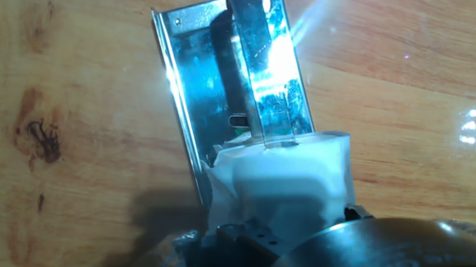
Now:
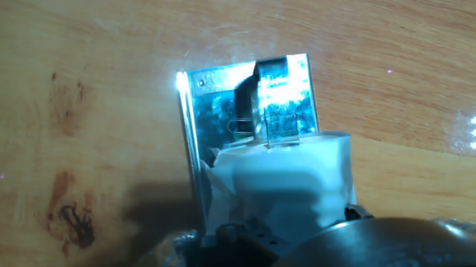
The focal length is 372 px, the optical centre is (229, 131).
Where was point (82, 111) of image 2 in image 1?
[51, 29]
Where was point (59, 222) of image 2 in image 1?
[26, 137]
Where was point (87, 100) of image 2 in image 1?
[56, 19]
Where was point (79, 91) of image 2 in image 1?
[49, 9]
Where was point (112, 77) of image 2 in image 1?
out of view
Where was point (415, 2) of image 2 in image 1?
out of view
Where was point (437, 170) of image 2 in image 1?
[401, 103]
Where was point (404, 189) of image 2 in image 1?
[368, 120]
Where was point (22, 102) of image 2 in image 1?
out of view
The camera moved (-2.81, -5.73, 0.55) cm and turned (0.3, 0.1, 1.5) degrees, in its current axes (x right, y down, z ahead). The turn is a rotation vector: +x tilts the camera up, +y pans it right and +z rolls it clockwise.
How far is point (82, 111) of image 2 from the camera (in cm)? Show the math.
Match in image 1: (51, 29)
Lens distortion: small
Without the rotation = (51, 29) rotated by (-0.3, -0.1, -1.5) degrees = (48, 36)
Disparity in y = 36 - 111 = -75 px
Pixels from centre = 36 - 131 = -95 px
Depth = (focal length * move down - pixels from centre * move ahead) / disparity = (372 * (-5.73) - (-95) * 0.55) / (-75) = (-2131.56 - (-52.25)) / (-75) = -2079.31 / (-75) = 27.7 cm
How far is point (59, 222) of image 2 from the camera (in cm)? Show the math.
Match in image 1: (26, 137)
Lens distortion: small
Without the rotation = (26, 137) rotated by (-0.3, -0.1, -1.5) degrees = (25, 144)
Disparity in y = 144 - 222 = -78 px
Pixels from centre = 144 - 131 = 13 px
Depth = (focal length * move down - pixels from centre * move ahead) / disparity = (372 * (-5.73) - 13 * 0.55) / (-78) = (-2131.56 - 7.15) / (-78) = -2138.71 / (-78) = 27.4 cm
